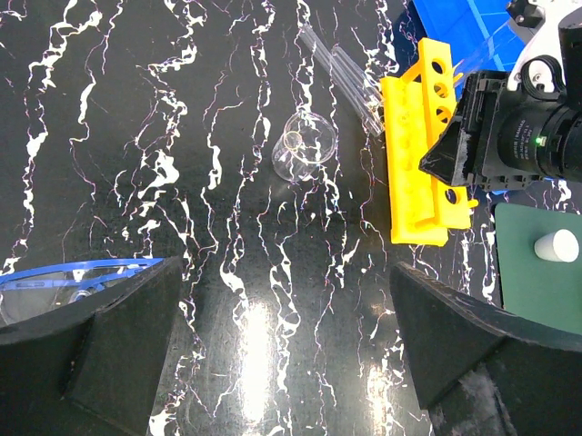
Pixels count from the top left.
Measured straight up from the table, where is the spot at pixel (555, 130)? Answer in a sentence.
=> It's 22.4 centimeters up.
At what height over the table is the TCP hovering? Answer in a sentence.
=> The drop is 24.2 centimeters.
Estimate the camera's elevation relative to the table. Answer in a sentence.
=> The camera is at 38.6 centimeters.
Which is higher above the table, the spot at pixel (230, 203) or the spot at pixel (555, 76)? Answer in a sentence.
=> It's the spot at pixel (555, 76).
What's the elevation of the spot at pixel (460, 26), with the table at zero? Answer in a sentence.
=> It's 6.1 centimeters up.
